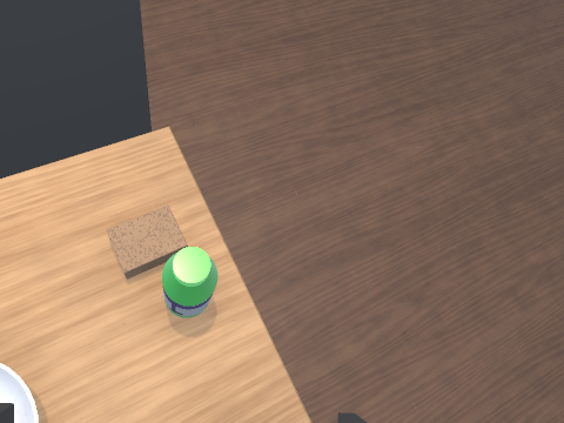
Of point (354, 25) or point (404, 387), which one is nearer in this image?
point (404, 387)

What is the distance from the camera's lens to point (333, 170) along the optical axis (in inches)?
51.76

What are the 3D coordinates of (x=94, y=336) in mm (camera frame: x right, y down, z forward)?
(-187, 125, 405)

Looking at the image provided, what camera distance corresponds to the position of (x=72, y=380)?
0.386 m

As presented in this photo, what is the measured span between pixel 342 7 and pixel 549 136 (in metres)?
0.885

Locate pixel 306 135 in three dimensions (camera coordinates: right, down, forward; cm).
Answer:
(7.3, -24.1, 134.1)

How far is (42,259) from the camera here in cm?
42.0

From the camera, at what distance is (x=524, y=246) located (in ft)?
4.511

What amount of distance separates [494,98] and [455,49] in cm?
23.7

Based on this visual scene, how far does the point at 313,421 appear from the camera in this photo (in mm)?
1029

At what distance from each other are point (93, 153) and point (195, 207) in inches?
5.35

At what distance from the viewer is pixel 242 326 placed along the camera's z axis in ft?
1.457

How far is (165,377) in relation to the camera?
407 millimetres

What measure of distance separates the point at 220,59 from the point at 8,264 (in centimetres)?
111.9

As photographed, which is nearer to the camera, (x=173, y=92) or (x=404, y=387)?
(x=404, y=387)

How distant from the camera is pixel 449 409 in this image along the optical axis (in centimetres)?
112.2

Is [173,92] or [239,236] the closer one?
[239,236]
